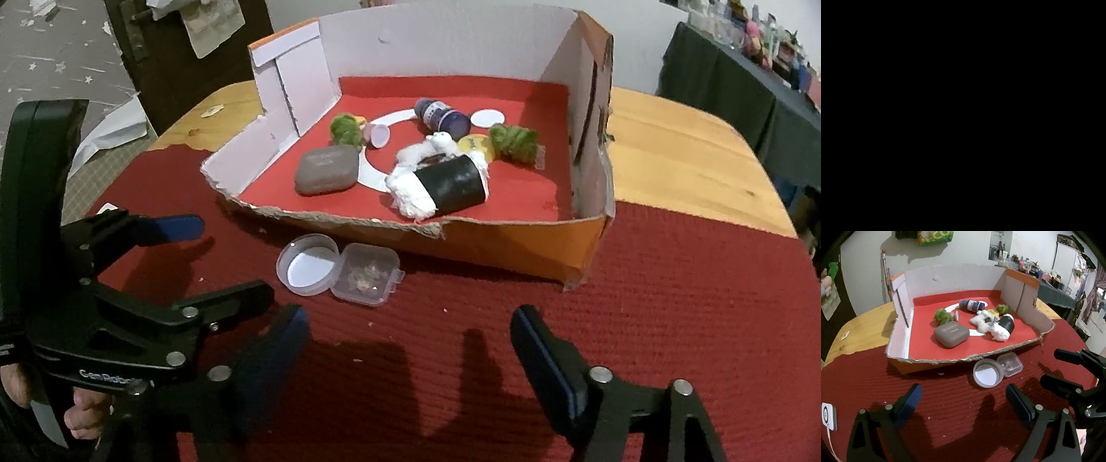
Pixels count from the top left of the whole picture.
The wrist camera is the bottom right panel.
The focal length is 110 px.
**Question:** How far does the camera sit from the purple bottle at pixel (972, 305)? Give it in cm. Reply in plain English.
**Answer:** From where the picture was taken, the purple bottle at pixel (972, 305) is about 23 cm away.

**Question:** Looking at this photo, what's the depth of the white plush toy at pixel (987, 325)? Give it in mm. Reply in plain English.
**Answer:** The white plush toy at pixel (987, 325) sits 190 mm from the camera.

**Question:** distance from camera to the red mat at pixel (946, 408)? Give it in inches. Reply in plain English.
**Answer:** The red mat at pixel (946, 408) appears at a camera distance of 5 in.

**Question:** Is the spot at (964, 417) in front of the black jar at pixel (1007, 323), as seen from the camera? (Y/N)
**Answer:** Y.

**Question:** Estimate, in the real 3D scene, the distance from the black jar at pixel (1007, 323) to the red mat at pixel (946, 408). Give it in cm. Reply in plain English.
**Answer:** The black jar at pixel (1007, 323) and the red mat at pixel (946, 408) sit about 17 cm from each other.

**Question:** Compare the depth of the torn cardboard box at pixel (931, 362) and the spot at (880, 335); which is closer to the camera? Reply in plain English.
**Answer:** For the torn cardboard box at pixel (931, 362) versus the spot at (880, 335), closer to the camera is the torn cardboard box at pixel (931, 362).

